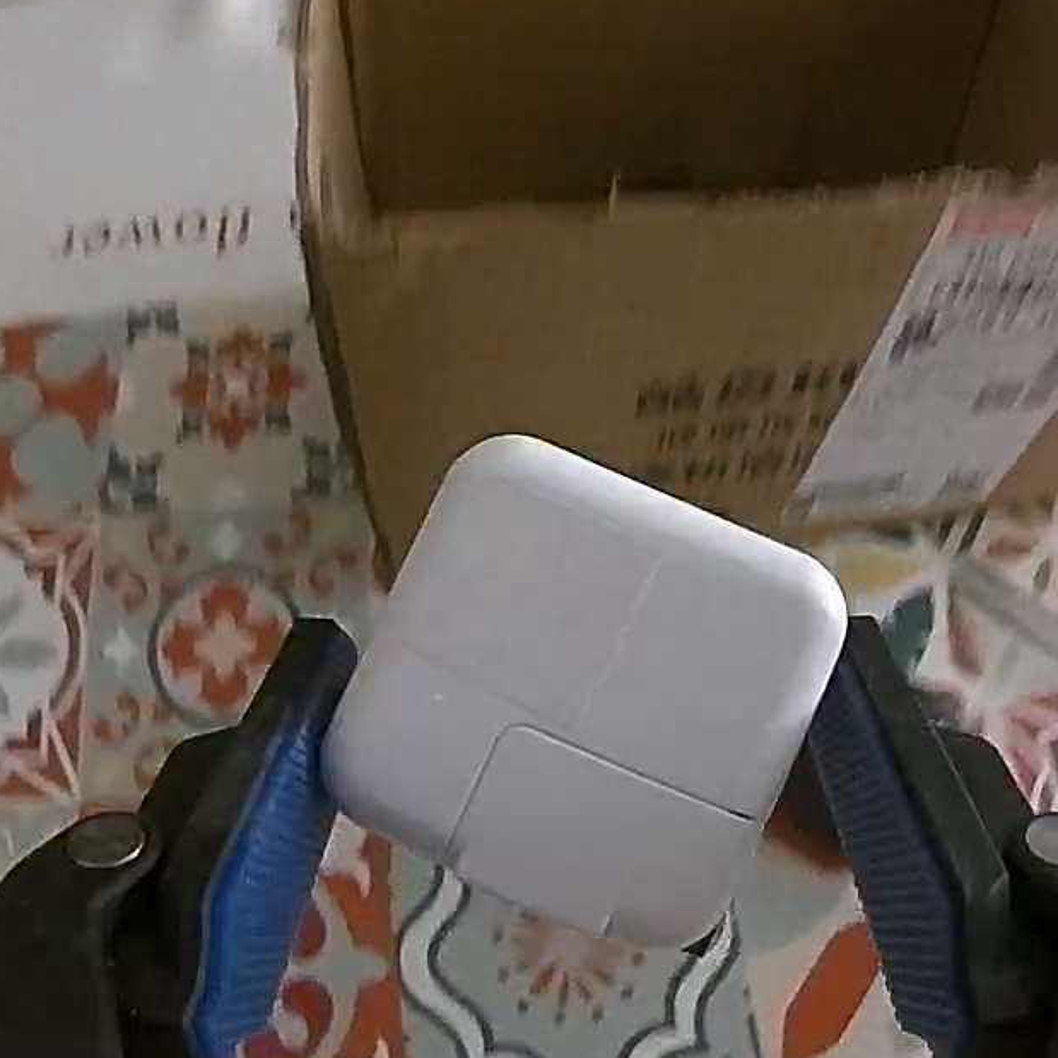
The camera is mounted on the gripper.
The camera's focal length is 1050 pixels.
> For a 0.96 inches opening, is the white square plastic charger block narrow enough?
no
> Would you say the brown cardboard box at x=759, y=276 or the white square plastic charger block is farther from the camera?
the brown cardboard box
